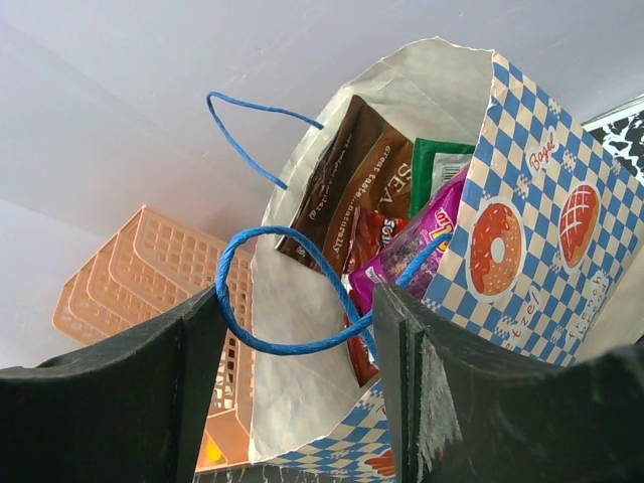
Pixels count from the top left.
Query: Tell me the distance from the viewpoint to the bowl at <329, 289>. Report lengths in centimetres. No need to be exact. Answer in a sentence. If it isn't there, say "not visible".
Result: not visible
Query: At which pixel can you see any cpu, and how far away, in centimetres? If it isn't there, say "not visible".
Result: not visible
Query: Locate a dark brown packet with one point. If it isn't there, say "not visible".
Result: <349, 186>
